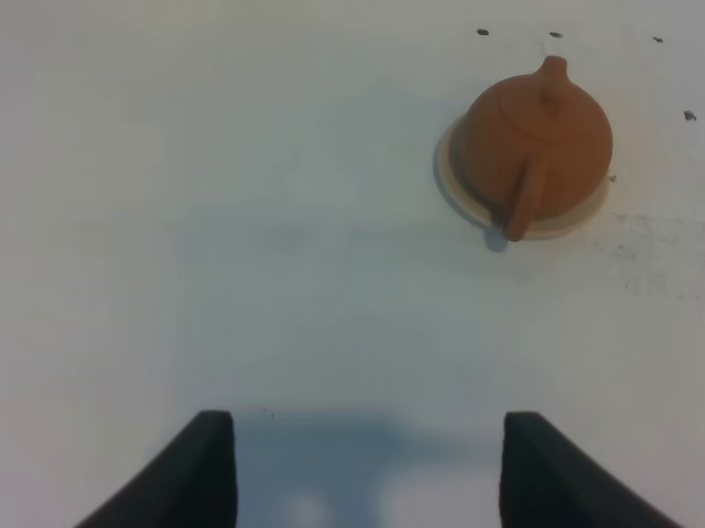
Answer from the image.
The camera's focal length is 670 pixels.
Looking at this image, is the brown teapot narrow enough for a gripper whose fingers open to 4.7 centimetres?
[A] Yes
[B] No
B
left or right: which way must the handle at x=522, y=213 shift to be centred horizontally in the frame?
[A] right
[B] left
B
